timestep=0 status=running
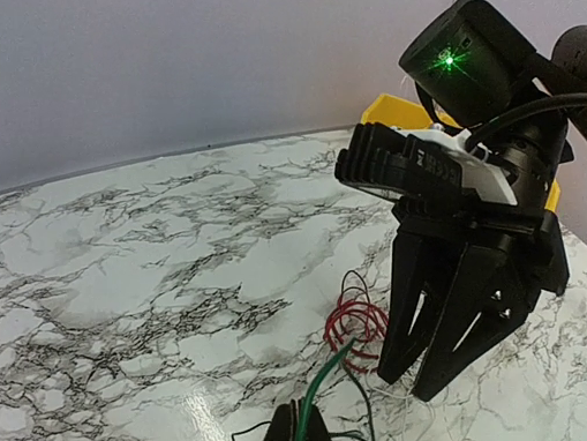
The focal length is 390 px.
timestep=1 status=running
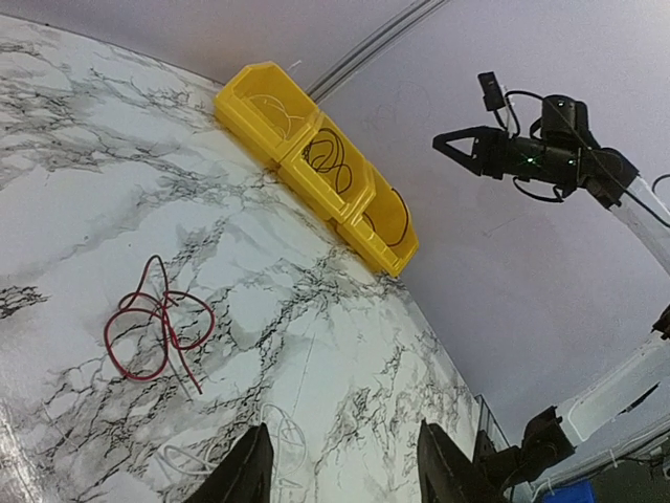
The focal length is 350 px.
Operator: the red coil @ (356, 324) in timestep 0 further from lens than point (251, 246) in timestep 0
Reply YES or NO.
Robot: NO
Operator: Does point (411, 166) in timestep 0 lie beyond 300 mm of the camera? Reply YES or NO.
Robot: NO
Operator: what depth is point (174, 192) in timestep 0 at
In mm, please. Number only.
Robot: 516
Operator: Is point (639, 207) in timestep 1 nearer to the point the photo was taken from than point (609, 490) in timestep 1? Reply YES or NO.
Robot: YES
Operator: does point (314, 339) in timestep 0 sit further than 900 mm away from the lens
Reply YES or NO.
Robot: NO
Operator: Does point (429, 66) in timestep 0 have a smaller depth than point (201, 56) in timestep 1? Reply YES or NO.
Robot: YES
